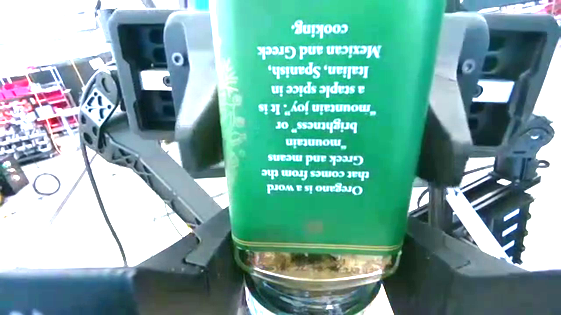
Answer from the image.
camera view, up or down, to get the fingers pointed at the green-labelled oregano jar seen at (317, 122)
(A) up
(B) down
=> (A)
